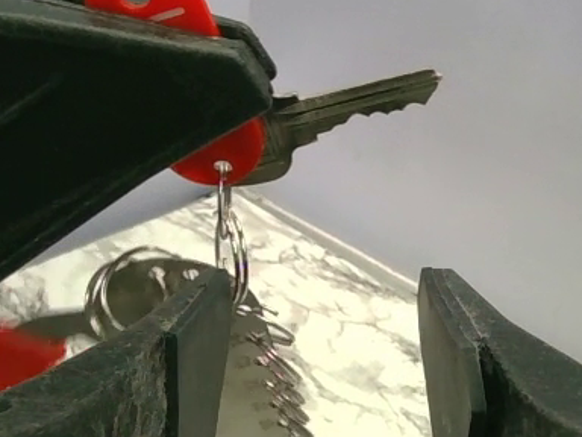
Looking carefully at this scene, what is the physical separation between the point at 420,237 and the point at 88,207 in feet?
2.309

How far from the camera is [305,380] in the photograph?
0.661m

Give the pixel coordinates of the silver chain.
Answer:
[282, 396]

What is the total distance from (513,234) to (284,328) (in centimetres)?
27.5

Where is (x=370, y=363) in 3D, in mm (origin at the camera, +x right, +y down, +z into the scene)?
(86, 153, 696)

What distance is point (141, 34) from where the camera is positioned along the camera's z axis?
116 millimetres

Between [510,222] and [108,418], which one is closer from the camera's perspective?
[108,418]

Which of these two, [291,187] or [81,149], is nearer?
[81,149]

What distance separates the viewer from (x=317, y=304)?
76.5 centimetres

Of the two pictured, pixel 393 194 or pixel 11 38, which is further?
pixel 393 194

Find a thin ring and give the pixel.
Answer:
(228,229)

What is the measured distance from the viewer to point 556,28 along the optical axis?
613 mm

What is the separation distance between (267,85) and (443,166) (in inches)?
25.73

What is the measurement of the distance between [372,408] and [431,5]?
0.425m

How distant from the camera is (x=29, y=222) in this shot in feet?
0.444

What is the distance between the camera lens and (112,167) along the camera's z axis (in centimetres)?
13.0

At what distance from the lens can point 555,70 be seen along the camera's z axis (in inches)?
24.67

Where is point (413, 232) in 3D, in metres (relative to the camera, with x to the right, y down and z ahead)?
(0.153, 0.018, 0.810)

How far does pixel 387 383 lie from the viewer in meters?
0.674
